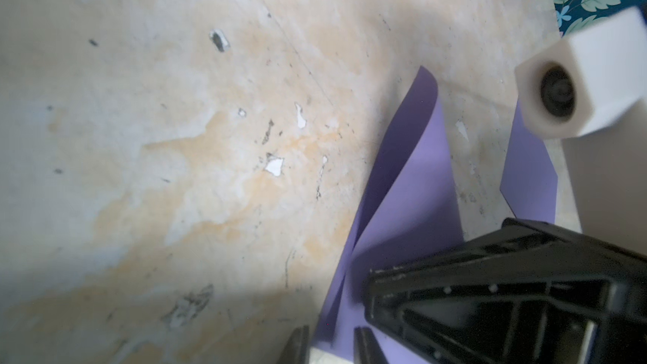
(1) side-to-side offset of the paper at (399,215) from fingertips
[cm]
Solution: Around 3.2 cm right.
(2) Would a 3 cm advance of the TCP along its approach vector fall short of the paper at (399,215)?
Solution: yes
(3) how much up/down does the arm need to go, in the end effector's frame, to face the paper at (399,215) straight on
[cm]
Solution: You need 2.2 cm up.
